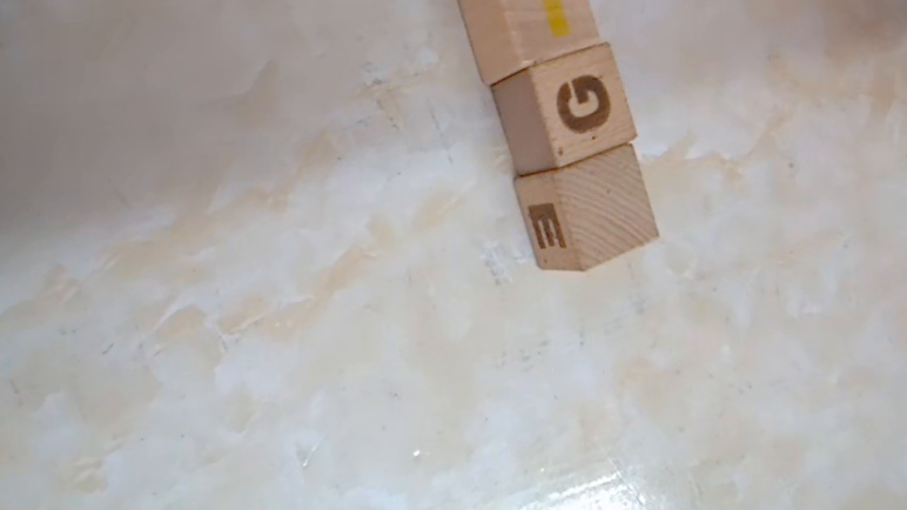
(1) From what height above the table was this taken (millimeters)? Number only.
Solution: 240
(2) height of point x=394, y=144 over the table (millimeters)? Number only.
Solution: 0
